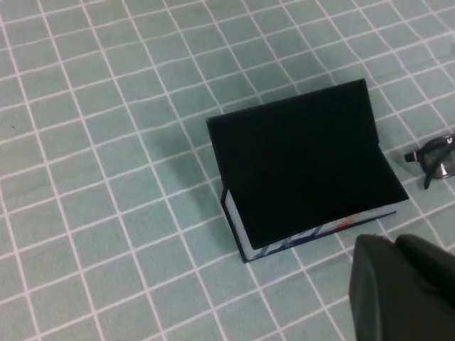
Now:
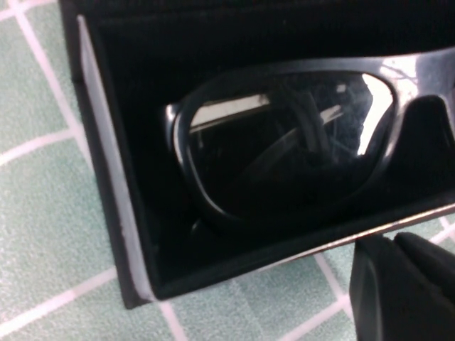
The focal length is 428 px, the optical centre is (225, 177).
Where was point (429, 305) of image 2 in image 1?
on the gripper
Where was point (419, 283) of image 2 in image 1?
on the gripper
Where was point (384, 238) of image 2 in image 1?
on the gripper
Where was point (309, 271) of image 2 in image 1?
[306, 257]
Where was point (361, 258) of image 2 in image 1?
on the gripper
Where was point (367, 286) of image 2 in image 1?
on the gripper
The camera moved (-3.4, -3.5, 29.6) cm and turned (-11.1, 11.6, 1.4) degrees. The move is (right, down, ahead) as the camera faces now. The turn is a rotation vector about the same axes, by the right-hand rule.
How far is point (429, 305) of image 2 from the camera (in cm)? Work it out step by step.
Same point in image 1: it moves with the camera, so can't triangulate
Depth ≈ 7.9 cm
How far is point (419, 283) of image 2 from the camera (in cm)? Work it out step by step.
Same point in image 1: it moves with the camera, so can't triangulate
Depth ≈ 8.6 cm
